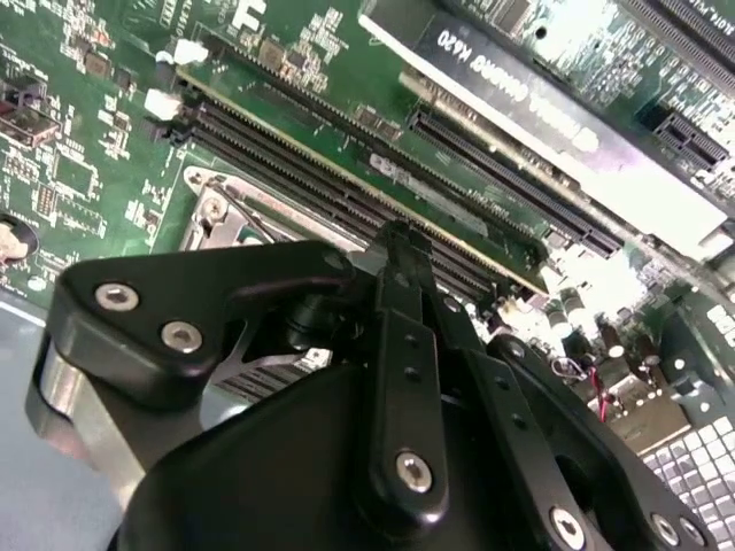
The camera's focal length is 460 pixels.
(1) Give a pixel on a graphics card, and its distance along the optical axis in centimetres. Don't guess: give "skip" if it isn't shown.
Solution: (550, 102), 8.3 cm
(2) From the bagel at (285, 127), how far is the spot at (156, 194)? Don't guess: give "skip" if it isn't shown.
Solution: skip
